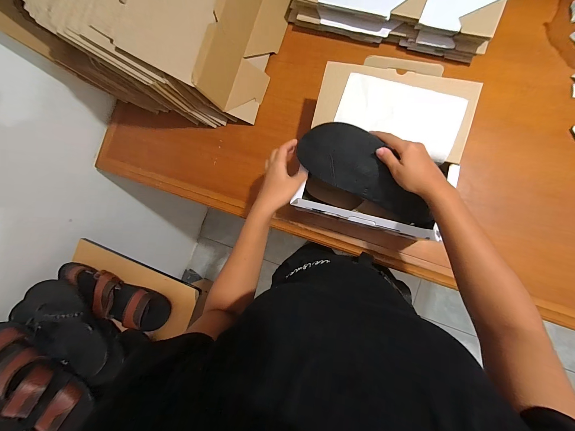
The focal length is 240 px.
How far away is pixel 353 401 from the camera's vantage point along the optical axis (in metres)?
0.40

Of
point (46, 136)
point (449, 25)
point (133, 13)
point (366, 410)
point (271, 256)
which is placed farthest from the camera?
point (271, 256)

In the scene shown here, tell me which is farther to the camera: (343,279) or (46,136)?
(46,136)

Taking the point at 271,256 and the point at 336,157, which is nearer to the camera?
the point at 336,157

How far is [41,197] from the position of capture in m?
0.63

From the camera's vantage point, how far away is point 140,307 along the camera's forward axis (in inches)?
24.17

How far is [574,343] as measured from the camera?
113.8 centimetres

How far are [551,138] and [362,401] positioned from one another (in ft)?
2.13

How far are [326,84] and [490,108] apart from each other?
1.225 ft

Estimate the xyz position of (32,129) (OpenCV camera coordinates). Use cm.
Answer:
(-60.8, -20.5, 57.8)

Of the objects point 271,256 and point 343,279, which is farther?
point 271,256

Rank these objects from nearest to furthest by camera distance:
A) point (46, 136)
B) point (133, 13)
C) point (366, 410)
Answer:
point (366, 410) < point (133, 13) < point (46, 136)

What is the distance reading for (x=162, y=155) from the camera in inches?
26.22

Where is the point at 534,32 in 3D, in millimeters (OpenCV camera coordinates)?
(537, -398, 527)

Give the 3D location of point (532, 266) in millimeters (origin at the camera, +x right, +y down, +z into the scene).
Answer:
(518, 108, 513)

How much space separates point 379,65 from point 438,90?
0.387ft

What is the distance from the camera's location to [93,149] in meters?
0.69

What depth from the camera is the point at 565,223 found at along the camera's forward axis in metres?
0.50

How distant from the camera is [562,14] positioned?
52.4 centimetres

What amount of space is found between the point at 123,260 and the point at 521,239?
1012 millimetres

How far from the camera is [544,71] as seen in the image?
51.8cm

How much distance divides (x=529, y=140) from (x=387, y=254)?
1.272ft

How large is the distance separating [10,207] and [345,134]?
2.609 ft
